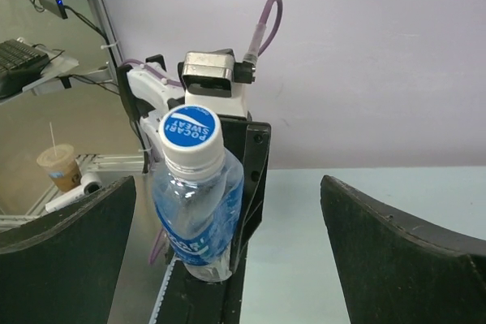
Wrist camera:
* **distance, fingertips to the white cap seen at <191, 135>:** 1.1 in
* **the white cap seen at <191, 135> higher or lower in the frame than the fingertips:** higher
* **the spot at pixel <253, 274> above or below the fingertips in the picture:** below
